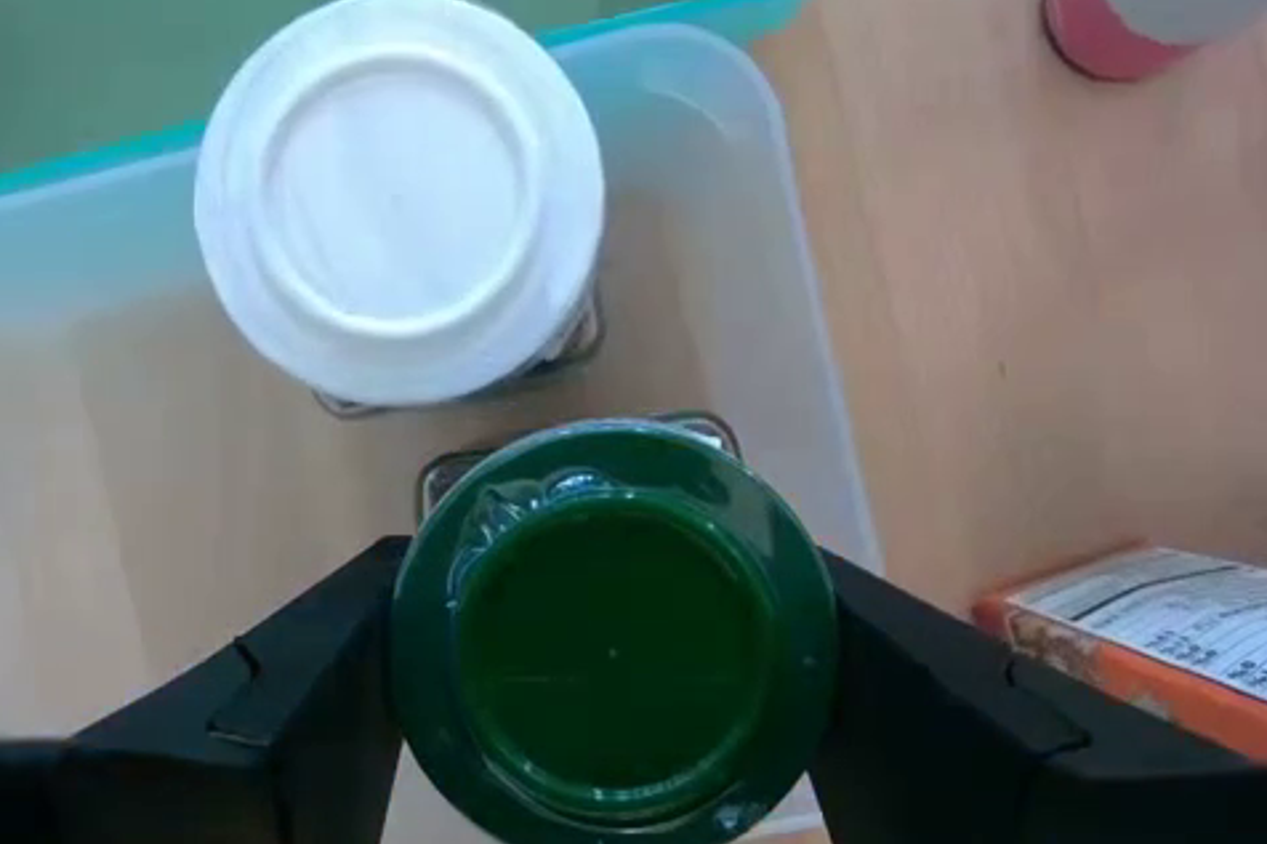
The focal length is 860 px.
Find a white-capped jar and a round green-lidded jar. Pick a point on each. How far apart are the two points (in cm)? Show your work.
White-capped jar: pixel (400, 193), depth ≈ 9.1 cm
Round green-lidded jar: pixel (610, 637), depth ≈ 8.1 cm
Gap in the image plane ≈ 4.9 cm
Depth gap = 9.1 - 8.1 = 1.0 cm
Distance = √(gap in the image plane² + depth gap²) = √(4.9² + 1.0²) = 5.0 cm
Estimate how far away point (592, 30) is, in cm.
13.1
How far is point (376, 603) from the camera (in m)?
0.085
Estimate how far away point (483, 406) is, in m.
0.200
